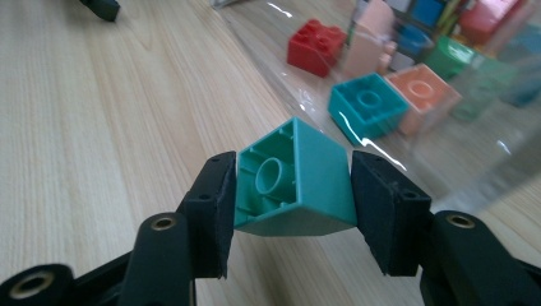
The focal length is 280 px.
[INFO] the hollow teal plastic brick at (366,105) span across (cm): 4
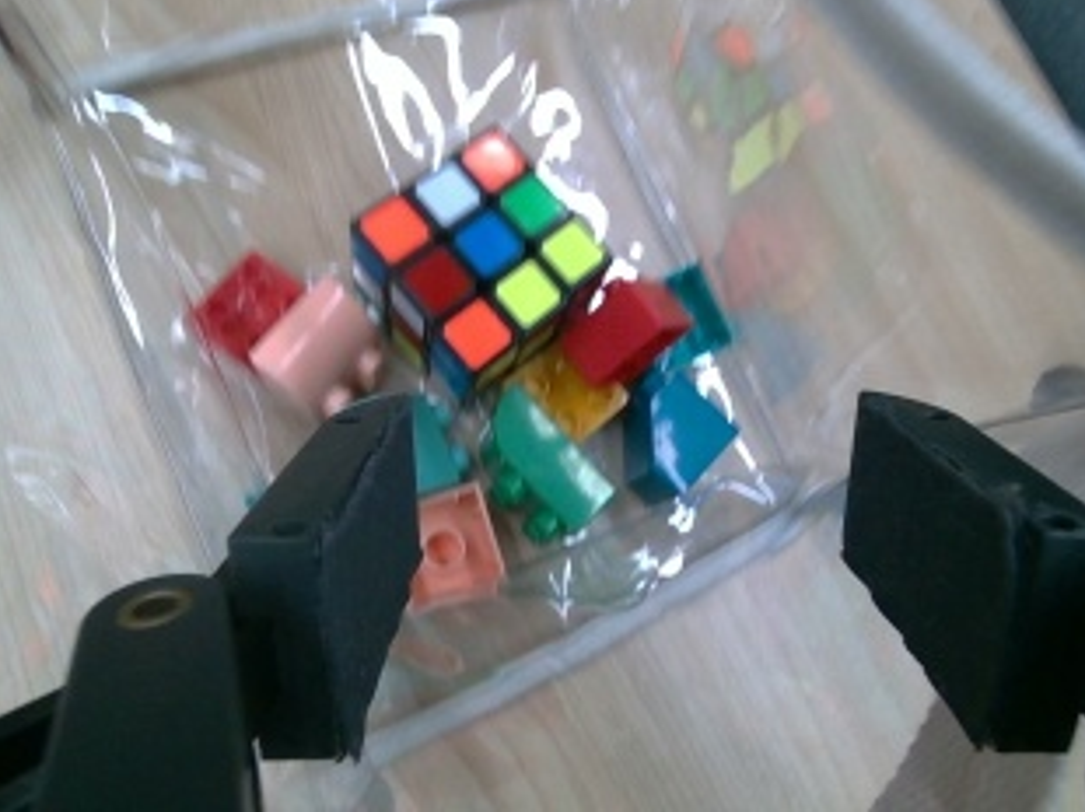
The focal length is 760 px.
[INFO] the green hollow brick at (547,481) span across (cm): 3
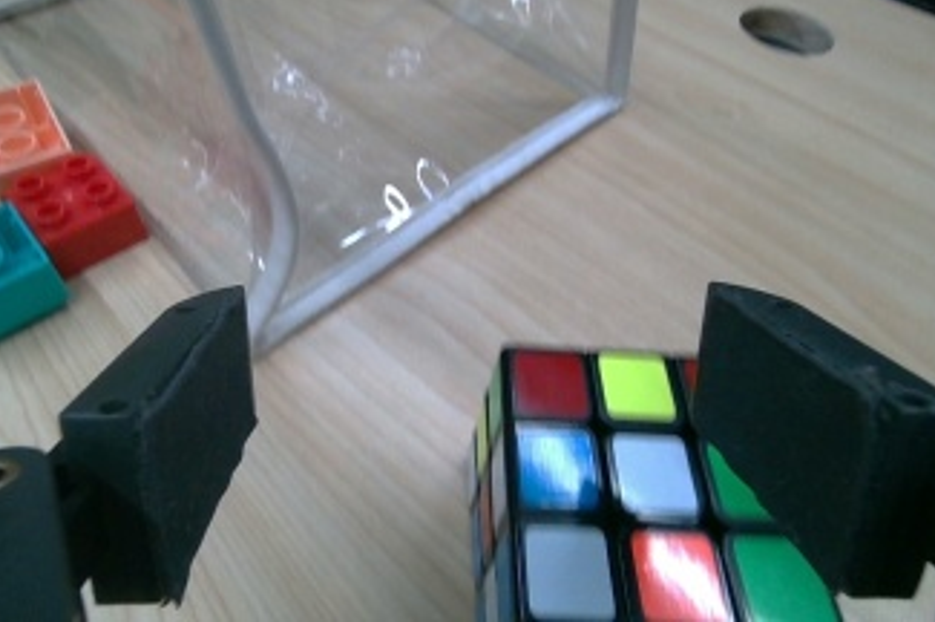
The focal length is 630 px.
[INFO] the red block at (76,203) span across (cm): 3
